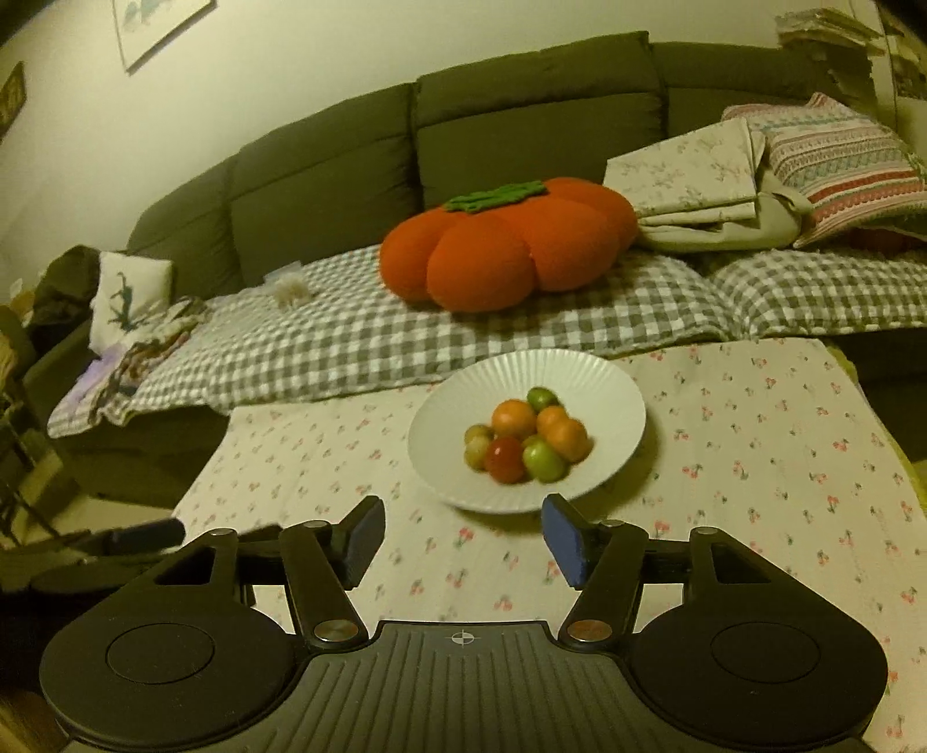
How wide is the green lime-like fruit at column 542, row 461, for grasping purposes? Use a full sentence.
The green lime-like fruit at column 542, row 461 has a width of 3.7 cm.
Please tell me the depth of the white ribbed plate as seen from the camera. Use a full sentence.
The picture puts the white ribbed plate at a depth of 39.6 cm.
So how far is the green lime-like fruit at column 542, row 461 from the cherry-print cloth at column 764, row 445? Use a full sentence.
In the real scene, the green lime-like fruit at column 542, row 461 and the cherry-print cloth at column 764, row 445 are separated by 20.6 cm, point to point.
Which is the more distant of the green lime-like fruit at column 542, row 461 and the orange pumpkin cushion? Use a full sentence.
Of the pair the green lime-like fruit at column 542, row 461 and the orange pumpkin cushion, the one farther out is the orange pumpkin cushion.
